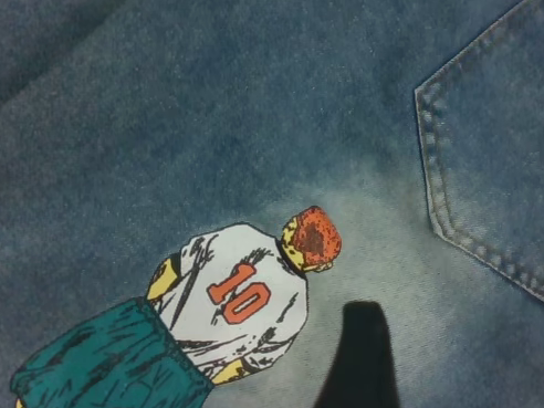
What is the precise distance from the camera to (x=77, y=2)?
0.165 metres

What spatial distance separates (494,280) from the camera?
0.186 metres

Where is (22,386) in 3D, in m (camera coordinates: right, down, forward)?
(-0.056, 0.041, 0.157)

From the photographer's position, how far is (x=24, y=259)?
159 mm

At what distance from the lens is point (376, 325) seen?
0.114 metres

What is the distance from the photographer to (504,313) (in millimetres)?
186

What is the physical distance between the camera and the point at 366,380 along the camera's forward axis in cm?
9.7

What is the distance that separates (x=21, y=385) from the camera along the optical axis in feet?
0.514

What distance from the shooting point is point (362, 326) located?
0.373 feet

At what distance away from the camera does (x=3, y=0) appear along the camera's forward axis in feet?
0.532
